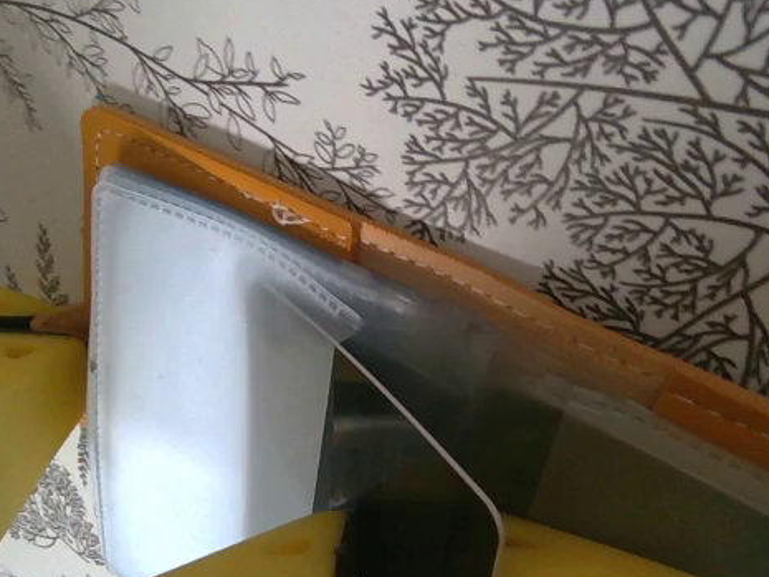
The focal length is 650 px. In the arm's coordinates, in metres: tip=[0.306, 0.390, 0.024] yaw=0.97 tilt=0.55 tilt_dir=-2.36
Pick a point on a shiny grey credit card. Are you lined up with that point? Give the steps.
Shiny grey credit card: pixel (402, 450)
Where the gripper would land: (406, 538)
Offset right in the image ≈ -0.001 m
Offset up in the image ≈ 0.015 m
Image right, in the arm's axes = (cos(yaw), sin(yaw)) = (cos(0.97), sin(0.97)) = (0.565, 0.825)
Image up, in the arm's axes = (-sin(yaw), cos(yaw)) = (-0.825, 0.565)
Move = offset right × image right + offset up × image up = -0.001 × (0.565, 0.825) + 0.015 × (-0.825, 0.565) = (-0.013, 0.008) m
New position = tip + move = (0.306, 0.390) + (-0.013, 0.008) = (0.293, 0.398) m
Length of the move = √((-0.013)² + 0.008²) = 0.015 m
Lined up (within 0.02 m)? 0.015 < 0.02, so yes
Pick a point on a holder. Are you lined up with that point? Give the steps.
Holder: pixel (559, 329)
Where the gripper would land: (406, 538)
Offset right in the image ≈ 0.017 m
Offset up in the image ≈ 0.034 m
Image right, in the arm's axes = (cos(yaw), sin(yaw)) = (cos(0.97), sin(0.97)) = (0.565, 0.825)
Image up, in the arm's axes = (-sin(yaw), cos(yaw)) = (-0.825, 0.565)
Move = offset right × image right + offset up × image up = 0.017 × (0.565, 0.825) + 0.034 × (-0.825, 0.565) = (-0.018, 0.033) m
New position = tip + move = (0.306, 0.390) + (-0.018, 0.033) = (0.288, 0.423) m
Length of the move = √((-0.018)² + 0.033²) = 0.038 m
Lined up (within 0.02 m)? 0.038 ≥ 0.02, so no
